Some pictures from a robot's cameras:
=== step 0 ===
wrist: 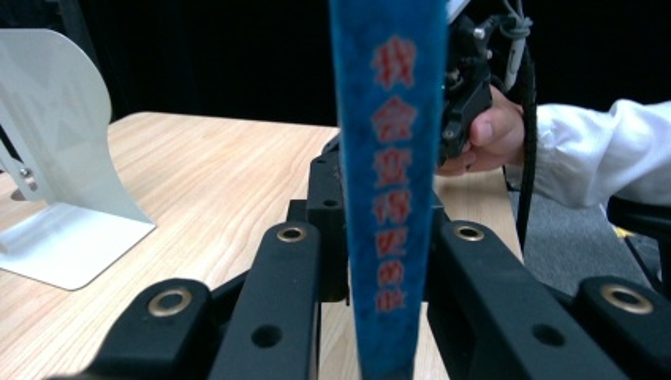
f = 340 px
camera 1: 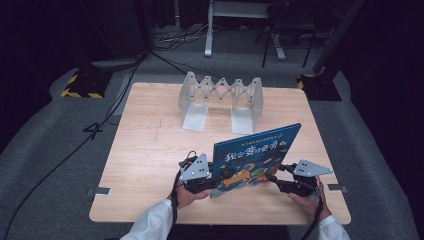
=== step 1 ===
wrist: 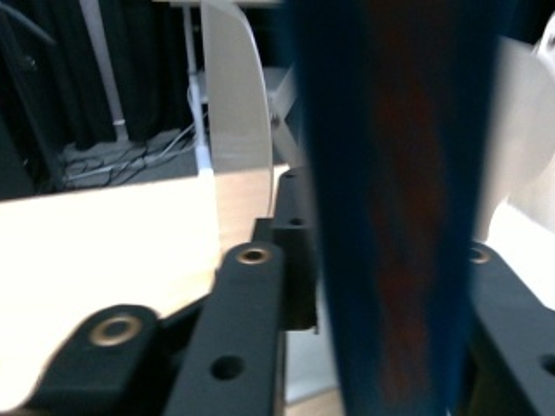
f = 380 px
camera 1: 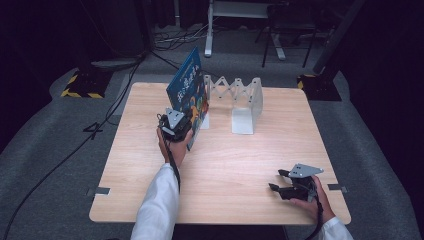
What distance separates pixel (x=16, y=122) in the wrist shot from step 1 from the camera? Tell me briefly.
Estimated at 134.1 cm.
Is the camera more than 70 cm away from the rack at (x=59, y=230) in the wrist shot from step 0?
nope
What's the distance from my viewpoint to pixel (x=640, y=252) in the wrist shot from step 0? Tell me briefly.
Around 114.8 cm.
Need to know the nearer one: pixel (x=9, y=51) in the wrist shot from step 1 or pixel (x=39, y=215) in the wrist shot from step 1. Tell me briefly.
Should be pixel (x=39, y=215) in the wrist shot from step 1.
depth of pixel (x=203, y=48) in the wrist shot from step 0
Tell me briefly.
It's 109.0 cm away.
